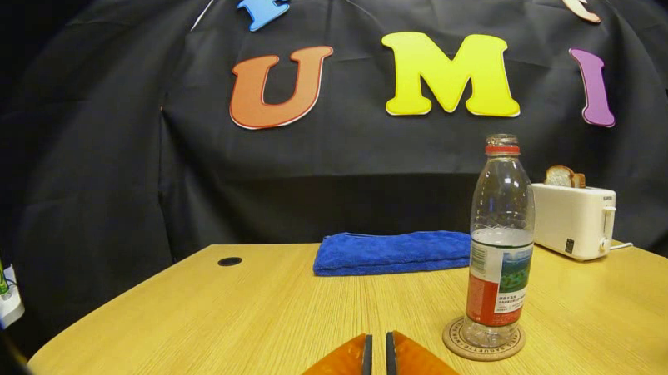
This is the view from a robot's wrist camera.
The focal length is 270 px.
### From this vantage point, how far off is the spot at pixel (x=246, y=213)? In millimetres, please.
679

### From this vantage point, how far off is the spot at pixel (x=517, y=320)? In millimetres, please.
168

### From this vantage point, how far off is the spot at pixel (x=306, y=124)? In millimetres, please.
652

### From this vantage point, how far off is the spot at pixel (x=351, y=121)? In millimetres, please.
625

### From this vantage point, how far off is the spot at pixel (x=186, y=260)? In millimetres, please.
543

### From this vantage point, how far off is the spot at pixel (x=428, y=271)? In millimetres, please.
400

